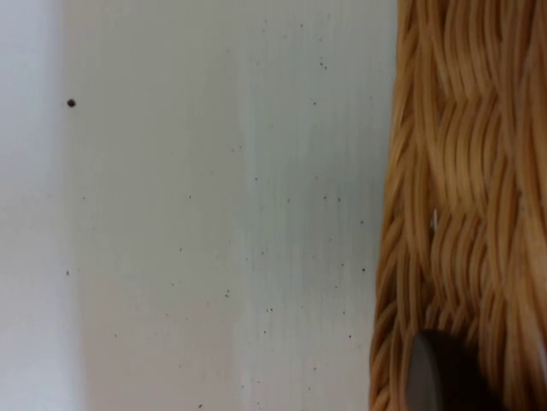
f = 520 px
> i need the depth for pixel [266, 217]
19.1 cm
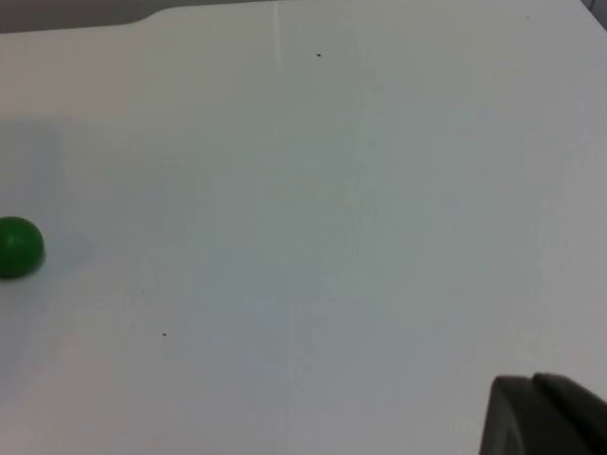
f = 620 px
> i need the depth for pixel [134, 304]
46.5 cm
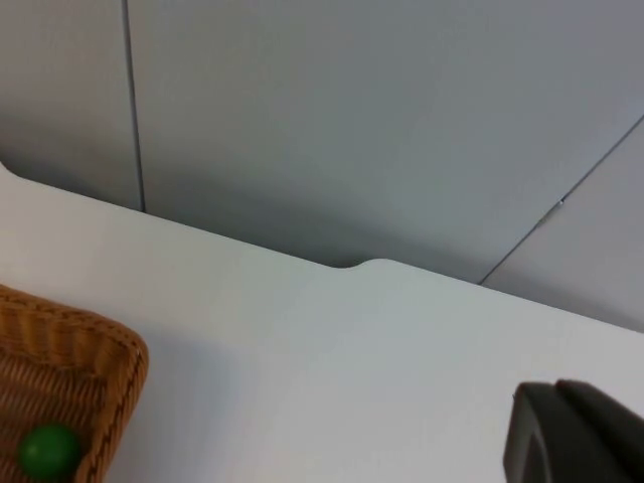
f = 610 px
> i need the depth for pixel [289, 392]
57.4 cm
